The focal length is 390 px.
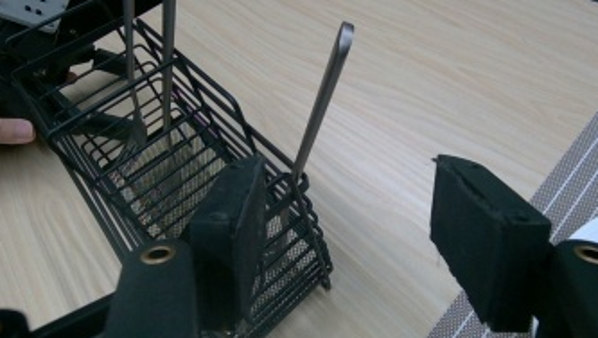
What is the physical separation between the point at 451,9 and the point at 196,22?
1.002 ft

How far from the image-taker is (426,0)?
43.8cm

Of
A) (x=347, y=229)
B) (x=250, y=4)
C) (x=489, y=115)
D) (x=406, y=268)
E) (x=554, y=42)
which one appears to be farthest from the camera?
(x=250, y=4)

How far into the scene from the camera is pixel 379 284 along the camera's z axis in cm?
26.6

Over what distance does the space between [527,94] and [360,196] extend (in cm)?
18.1

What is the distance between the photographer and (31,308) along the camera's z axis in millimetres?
301

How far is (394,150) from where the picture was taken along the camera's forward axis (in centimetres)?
32.7

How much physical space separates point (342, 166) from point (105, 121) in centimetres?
21.9

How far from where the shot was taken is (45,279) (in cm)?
31.4

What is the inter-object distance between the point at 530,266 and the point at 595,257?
0.010 metres

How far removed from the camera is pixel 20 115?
0.343m

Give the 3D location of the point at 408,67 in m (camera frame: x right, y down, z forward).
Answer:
(0.109, -0.101, 0.381)

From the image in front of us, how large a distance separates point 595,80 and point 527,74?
0.056 m

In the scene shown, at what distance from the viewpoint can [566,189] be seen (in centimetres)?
27.9

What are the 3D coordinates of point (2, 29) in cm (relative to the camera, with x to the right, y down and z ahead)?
(-23.2, -10.9, 31.1)

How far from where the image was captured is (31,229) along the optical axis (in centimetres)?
34.5

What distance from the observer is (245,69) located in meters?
0.420

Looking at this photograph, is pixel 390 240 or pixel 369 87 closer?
pixel 390 240

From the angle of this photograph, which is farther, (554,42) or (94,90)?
(94,90)

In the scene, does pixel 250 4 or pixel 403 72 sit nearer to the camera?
pixel 403 72

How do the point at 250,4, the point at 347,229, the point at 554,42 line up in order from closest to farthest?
the point at 347,229 < the point at 554,42 < the point at 250,4

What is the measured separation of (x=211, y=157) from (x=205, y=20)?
22.2 cm

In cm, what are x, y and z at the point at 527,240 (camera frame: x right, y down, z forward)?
(4.1, 1.3, 6.8)
